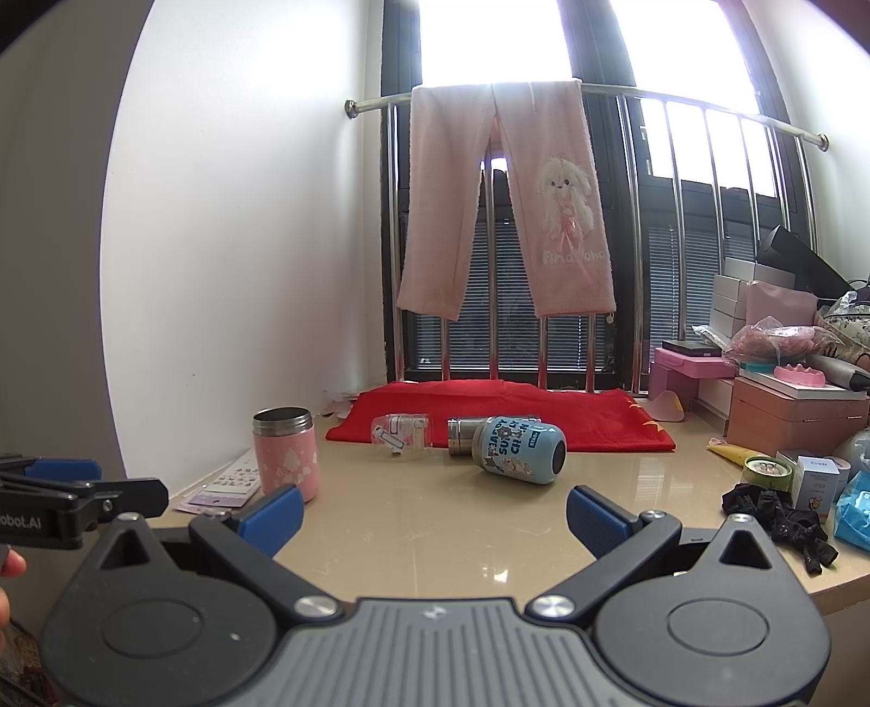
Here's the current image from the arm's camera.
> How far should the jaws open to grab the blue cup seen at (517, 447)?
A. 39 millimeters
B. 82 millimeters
B. 82 millimeters
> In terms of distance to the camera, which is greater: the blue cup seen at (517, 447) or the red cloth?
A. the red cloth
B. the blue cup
A. the red cloth
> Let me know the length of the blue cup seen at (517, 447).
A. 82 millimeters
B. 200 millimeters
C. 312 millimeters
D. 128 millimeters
D. 128 millimeters
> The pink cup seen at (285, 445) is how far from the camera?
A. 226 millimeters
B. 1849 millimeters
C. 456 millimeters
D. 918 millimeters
C. 456 millimeters
